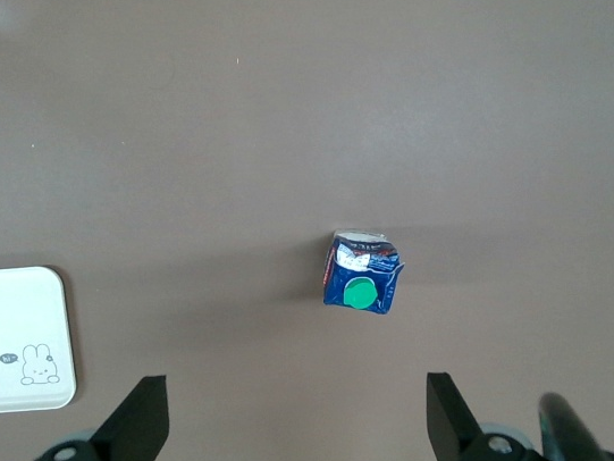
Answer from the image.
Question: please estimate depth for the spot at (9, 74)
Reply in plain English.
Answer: The depth at the spot at (9, 74) is 64.3 cm.

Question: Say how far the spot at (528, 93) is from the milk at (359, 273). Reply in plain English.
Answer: The distance from the spot at (528, 93) to the milk at (359, 273) is 38.1 cm.

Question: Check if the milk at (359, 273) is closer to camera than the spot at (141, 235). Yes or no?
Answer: yes

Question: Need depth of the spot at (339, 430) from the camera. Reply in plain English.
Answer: The camera is separated from the spot at (339, 430) by 67.1 cm.

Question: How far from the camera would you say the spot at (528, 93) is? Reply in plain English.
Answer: The spot at (528, 93) sits 59.5 cm from the camera.

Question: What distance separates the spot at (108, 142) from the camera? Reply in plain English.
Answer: The depth at the spot at (108, 142) is 64.5 cm.

